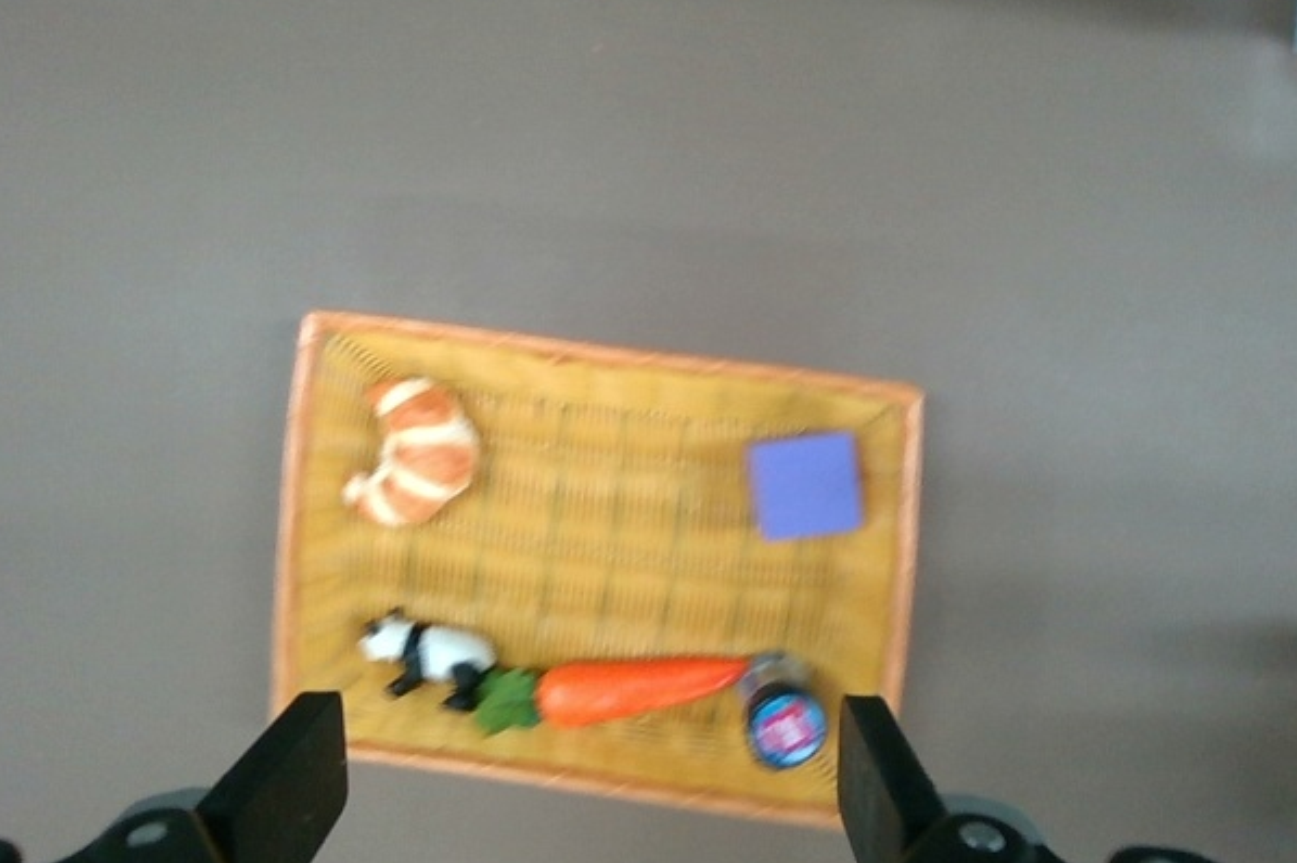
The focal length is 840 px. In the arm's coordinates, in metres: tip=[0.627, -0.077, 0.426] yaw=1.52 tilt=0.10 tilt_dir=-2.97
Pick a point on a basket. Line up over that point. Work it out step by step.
Basket: pixel (601, 536)
Going straight down, the gripper lands at: (645, 522)
Offset right in the picture: about -0.032 m
Offset up in the picture: about -0.010 m
Picture right, in the arm's axes = (cos(yaw), sin(yaw)) = (cos(1.52), sin(1.52)) = (0.051, 0.999)
Picture up, in the arm's axes = (-sin(yaw), cos(yaw)) = (-0.999, 0.051)
Move = offset right * picture right + offset up * picture up = -0.032 * (0.051, 0.999) + (-0.010) * (-0.999, 0.051) = (0.008, -0.032) m
Goal = tip + move = (0.627, -0.077) + (0.008, -0.032) = (0.635, -0.109) m
Distance to move = sqrt(0.008^2 + (-0.032)^2) = 0.033 m
Lined up before moving (within 0.02 m)? 0.033 >= 0.02, so no
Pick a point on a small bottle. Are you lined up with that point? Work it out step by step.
Small bottle: pixel (784, 720)
Going straight down, the gripper lands at: (645, 522)
Offset right in the picture: about 0.083 m
Offset up in the picture: about -0.111 m
Picture right, in the arm's axes = (cos(yaw), sin(yaw)) = (cos(1.52), sin(1.52)) = (0.051, 0.999)
Picture up, in the arm's axes = (-sin(yaw), cos(yaw)) = (-0.999, 0.051)
Move = offset right * picture right + offset up * picture up = 0.083 * (0.051, 0.999) + (-0.111) * (-0.999, 0.051) = (0.115, 0.077) m
Goal = tip + move = (0.627, -0.077) + (0.115, 0.077) = (0.742, 0.000) m
Distance to move = sqrt(0.115^2 + 0.077^2) = 0.138 m
Lined up (within 0.02 m)? 0.138 >= 0.02, so no
